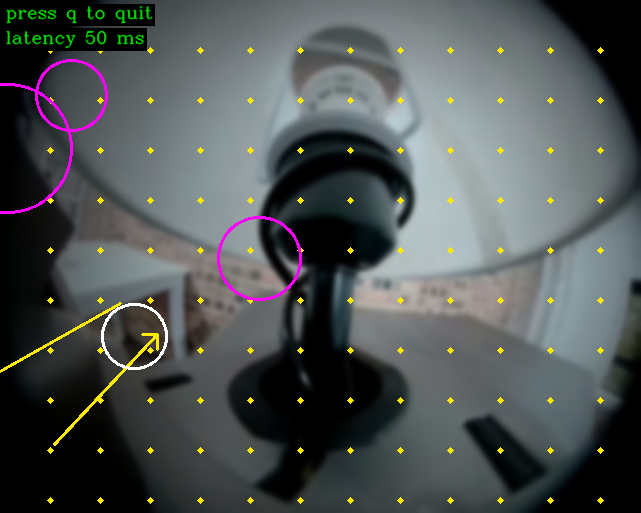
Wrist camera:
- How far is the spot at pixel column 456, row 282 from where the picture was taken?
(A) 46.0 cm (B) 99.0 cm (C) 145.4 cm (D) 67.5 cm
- (D) 67.5 cm
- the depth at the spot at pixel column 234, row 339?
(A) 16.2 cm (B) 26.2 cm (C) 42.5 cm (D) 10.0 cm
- (B) 26.2 cm
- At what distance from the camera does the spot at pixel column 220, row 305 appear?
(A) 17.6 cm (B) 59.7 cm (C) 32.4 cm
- (B) 59.7 cm
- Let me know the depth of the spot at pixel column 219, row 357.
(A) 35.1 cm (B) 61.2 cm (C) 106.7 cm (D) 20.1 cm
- (D) 20.1 cm
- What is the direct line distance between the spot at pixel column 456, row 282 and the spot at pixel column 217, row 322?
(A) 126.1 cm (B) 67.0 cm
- (A) 126.1 cm
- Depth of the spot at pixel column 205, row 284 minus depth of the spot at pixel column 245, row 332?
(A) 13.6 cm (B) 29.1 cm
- (B) 29.1 cm
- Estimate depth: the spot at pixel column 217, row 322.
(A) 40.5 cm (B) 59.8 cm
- (B) 59.8 cm
